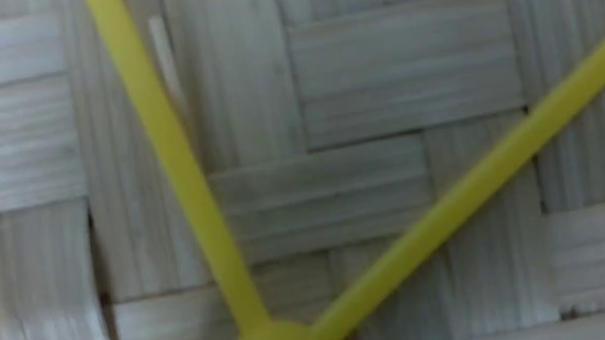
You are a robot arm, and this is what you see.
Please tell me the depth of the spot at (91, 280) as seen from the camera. ~120 mm
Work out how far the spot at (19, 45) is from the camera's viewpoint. ~118 mm
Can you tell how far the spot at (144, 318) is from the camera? ~120 mm
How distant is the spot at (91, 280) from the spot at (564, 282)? ~60 mm
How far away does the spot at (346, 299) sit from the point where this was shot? ~119 mm
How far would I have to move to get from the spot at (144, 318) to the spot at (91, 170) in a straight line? ~20 mm
